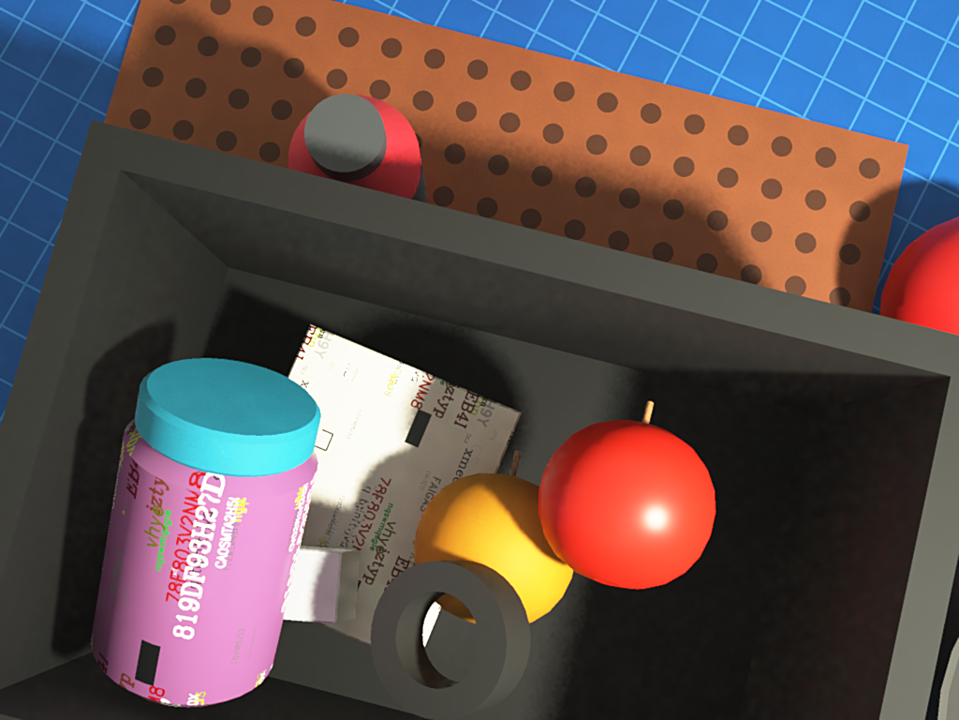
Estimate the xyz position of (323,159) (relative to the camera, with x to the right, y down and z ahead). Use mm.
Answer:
(-58, -74, 443)

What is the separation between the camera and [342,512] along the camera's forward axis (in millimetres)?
478

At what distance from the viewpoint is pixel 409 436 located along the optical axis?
48.1cm

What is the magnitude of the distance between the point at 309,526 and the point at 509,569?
0.320ft

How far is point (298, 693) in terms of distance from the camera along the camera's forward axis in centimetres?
50.9

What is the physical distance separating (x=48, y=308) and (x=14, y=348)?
189mm

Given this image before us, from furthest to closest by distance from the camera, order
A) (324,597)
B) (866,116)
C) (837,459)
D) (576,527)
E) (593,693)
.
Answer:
(866,116)
(593,693)
(837,459)
(324,597)
(576,527)

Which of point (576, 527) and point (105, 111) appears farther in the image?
point (105, 111)

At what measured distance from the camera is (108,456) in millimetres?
444

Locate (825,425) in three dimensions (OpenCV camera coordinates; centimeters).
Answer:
(14.7, 2.8, 50.6)

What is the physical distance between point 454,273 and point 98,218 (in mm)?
120

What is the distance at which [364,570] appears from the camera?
0.47 metres

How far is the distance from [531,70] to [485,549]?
0.25 m

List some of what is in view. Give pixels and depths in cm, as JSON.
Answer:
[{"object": "cube", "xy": [324, 585], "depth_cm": 44.5}]

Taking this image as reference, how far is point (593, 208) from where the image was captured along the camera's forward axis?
55.6 cm

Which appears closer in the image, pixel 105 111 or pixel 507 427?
pixel 507 427

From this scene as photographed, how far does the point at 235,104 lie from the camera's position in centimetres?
56.2

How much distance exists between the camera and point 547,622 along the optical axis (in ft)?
1.75
